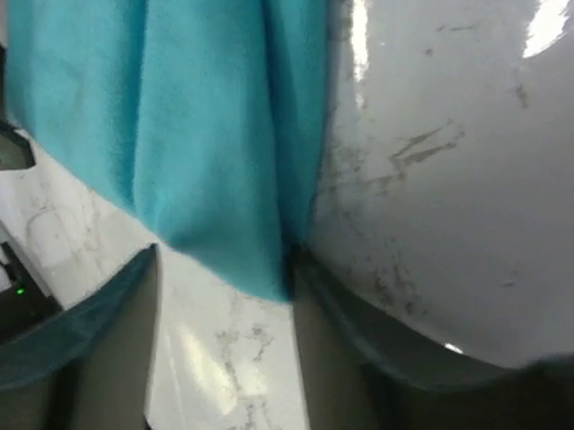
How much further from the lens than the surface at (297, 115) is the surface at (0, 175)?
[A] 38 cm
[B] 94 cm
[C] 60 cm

[A] 38 cm

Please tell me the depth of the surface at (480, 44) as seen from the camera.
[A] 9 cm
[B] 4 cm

[A] 9 cm

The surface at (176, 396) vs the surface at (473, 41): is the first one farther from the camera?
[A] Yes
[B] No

[A] Yes

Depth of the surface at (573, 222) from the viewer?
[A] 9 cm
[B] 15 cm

[A] 9 cm

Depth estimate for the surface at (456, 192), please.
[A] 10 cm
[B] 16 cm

[A] 10 cm

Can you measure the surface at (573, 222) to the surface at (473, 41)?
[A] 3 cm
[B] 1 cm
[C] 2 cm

[A] 3 cm

